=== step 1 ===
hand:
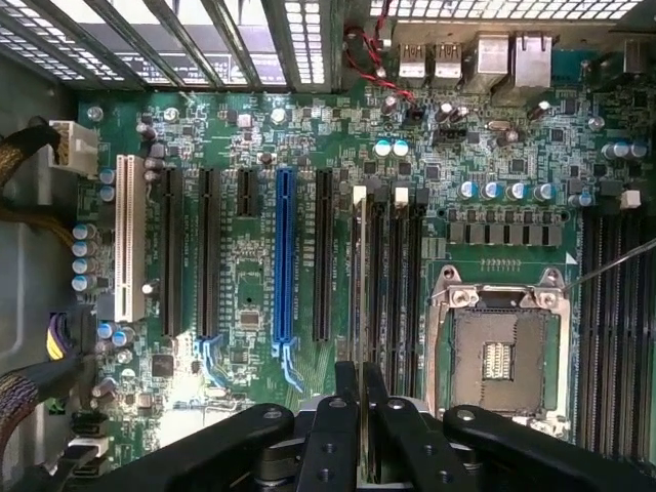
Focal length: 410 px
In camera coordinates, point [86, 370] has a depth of 20.9 centimeters.
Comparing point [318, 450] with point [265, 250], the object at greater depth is point [265, 250].
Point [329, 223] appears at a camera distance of 20.8 centimeters.
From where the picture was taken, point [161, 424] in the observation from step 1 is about 21.5 centimeters away.
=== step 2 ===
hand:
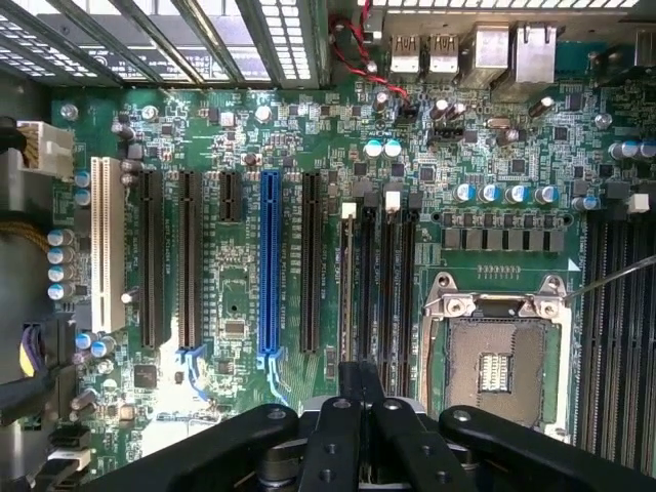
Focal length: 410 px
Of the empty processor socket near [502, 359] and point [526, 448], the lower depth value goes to point [526, 448].
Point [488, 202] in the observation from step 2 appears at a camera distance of 20.3 centimeters.
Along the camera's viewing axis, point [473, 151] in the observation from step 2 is 20.3 centimeters out.
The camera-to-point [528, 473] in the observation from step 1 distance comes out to 8.5 centimeters.
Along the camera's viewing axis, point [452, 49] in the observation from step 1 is 19.8 centimeters out.
